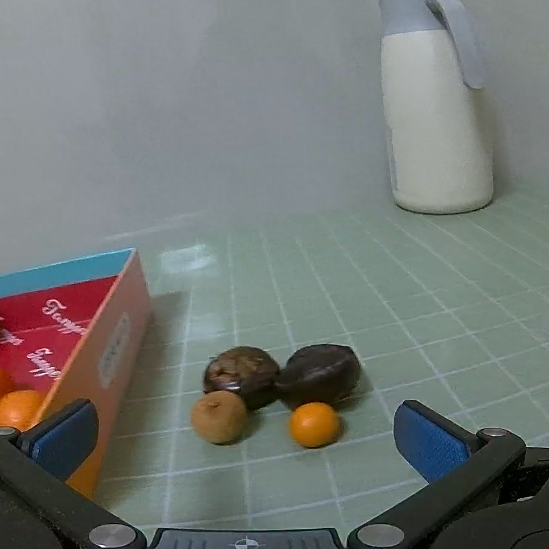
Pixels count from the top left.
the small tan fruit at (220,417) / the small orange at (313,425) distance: 0.04 metres.
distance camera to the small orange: 0.20 metres.
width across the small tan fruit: 0.03 metres.
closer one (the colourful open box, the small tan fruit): The small tan fruit.
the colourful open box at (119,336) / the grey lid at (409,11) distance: 0.43 metres.
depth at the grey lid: 0.40 metres.
